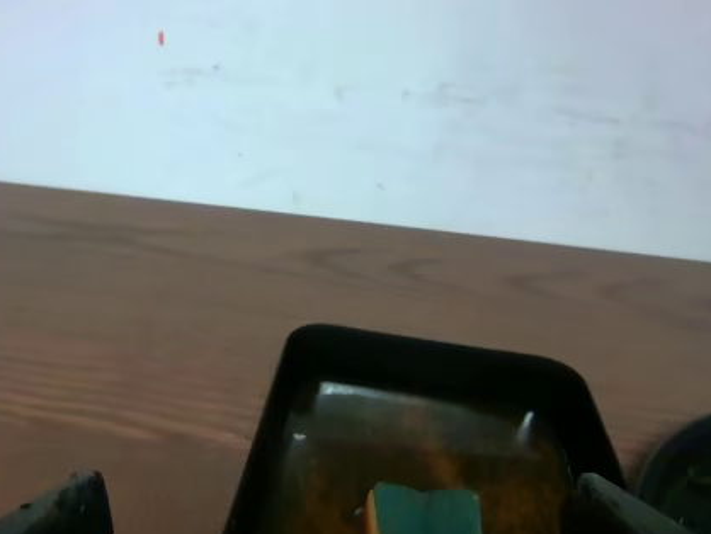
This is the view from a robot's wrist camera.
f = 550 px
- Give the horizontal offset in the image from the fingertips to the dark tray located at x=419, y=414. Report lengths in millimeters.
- 53 millimeters right
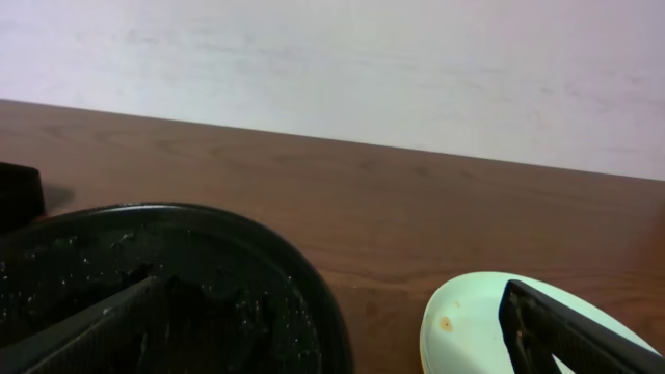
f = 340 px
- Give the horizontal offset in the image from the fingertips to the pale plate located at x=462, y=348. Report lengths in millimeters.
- 105 millimeters right
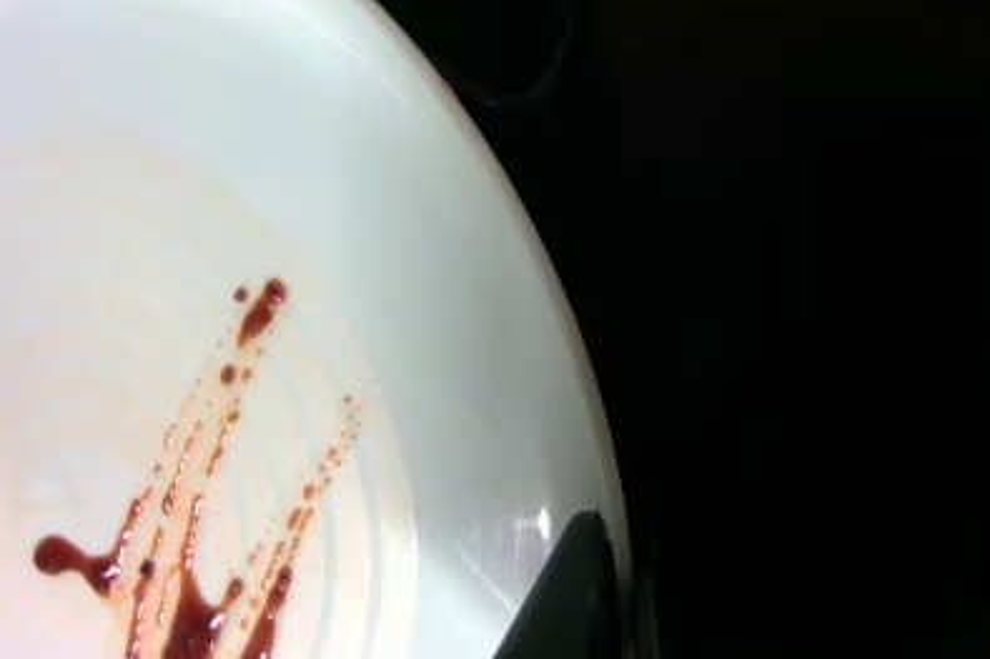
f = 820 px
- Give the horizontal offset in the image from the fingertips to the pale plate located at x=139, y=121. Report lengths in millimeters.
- 64 millimeters left
